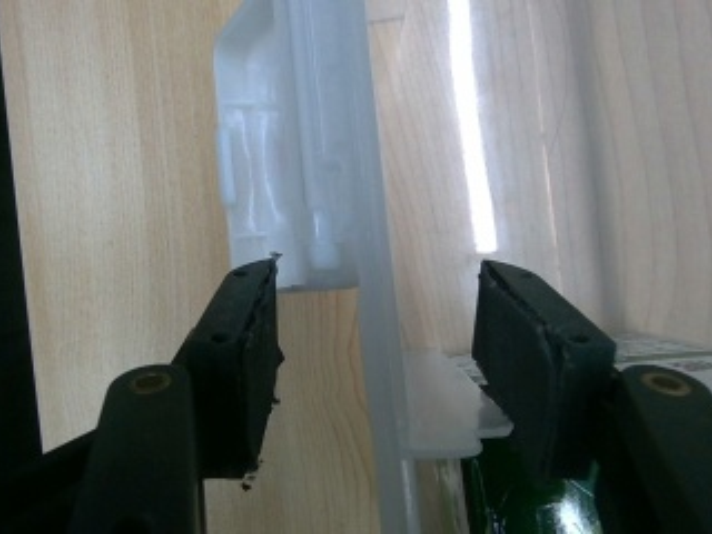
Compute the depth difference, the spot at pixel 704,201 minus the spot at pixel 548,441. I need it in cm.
9.5cm
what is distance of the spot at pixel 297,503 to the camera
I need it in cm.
17.2cm
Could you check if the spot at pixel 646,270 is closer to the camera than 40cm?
yes
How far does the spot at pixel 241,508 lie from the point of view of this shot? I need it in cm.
17.2cm
